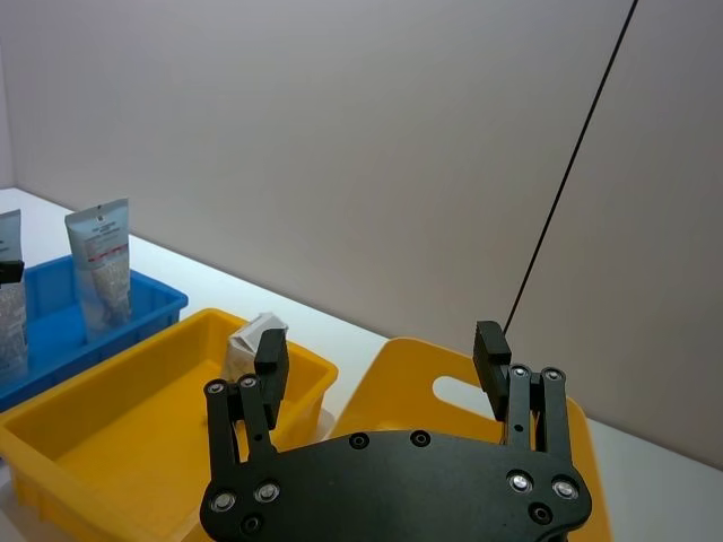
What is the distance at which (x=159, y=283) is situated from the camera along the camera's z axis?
54.1cm

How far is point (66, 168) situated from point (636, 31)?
2.903 feet

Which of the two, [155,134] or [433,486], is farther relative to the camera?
[155,134]

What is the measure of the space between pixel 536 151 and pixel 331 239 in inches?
11.93

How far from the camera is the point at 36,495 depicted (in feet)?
1.055

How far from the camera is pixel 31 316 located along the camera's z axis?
20.68 inches

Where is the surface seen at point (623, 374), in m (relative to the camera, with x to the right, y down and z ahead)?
(0.342, 0.137, 0.580)

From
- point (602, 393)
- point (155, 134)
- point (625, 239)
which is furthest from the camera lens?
point (155, 134)

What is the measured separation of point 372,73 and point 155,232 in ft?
1.547

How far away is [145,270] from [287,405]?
1.177 feet

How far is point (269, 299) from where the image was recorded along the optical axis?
701 mm

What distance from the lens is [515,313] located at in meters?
0.604

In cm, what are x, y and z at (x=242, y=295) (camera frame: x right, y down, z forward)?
(-18.9, 3.9, 69.3)

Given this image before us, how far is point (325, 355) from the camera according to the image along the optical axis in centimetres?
60.7

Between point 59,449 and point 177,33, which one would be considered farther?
point 177,33

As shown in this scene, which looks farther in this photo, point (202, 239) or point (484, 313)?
point (202, 239)

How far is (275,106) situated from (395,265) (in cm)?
27.9

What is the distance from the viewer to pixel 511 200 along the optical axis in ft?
1.800

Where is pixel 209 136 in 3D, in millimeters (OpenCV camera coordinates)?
(-232, -203, 667)

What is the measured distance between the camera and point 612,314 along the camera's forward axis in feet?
1.818

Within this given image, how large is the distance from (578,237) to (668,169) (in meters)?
0.114

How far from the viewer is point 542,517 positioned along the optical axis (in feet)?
0.328

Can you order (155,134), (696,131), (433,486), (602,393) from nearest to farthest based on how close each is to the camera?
(433,486)
(696,131)
(602,393)
(155,134)
